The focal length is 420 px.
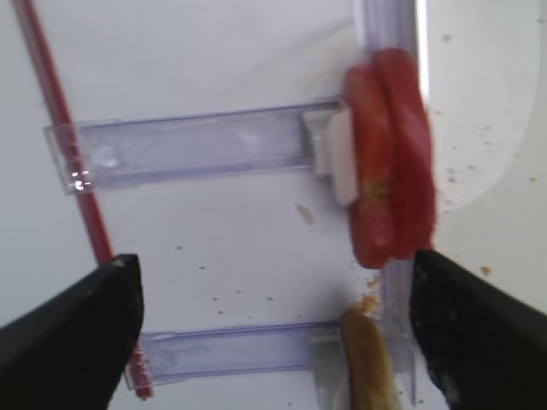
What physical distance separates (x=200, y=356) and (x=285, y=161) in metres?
0.146

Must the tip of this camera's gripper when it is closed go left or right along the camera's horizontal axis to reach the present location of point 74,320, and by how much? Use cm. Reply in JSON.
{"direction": "left", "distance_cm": 4.1}

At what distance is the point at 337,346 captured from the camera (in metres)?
0.249

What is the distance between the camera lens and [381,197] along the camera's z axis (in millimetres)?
178

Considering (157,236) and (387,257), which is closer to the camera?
(387,257)

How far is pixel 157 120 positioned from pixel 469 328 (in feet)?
0.591

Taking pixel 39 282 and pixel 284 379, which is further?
pixel 284 379

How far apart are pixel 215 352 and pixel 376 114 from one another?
0.642 feet

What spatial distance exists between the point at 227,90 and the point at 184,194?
64 mm

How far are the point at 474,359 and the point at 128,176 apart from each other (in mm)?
195

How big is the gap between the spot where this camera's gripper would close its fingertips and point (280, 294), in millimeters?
143

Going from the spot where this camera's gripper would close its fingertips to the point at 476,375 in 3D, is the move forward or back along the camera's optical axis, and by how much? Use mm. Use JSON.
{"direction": "back", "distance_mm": 34}

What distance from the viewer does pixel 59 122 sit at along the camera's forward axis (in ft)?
0.735

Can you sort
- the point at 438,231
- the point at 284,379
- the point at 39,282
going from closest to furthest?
the point at 438,231, the point at 39,282, the point at 284,379

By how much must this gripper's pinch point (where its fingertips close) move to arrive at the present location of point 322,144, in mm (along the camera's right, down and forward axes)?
(20, -45, 58)

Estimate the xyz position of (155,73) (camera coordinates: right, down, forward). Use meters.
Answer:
(-0.061, -0.057, 0.213)

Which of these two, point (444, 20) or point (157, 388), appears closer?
point (444, 20)

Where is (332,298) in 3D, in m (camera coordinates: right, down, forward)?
(0.035, 0.070, 0.259)

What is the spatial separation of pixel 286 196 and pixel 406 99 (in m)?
0.097

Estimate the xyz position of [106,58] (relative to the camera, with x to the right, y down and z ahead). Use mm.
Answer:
(-84, -64, 212)

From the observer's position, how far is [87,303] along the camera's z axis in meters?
0.089

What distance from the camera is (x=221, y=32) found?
0.675 feet

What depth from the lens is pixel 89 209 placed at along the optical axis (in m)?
0.242

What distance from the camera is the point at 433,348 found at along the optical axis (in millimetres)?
107

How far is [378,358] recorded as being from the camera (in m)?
0.197

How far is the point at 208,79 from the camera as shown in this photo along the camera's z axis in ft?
0.702

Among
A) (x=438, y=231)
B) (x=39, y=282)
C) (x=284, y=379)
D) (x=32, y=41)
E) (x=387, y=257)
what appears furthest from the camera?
(x=284, y=379)
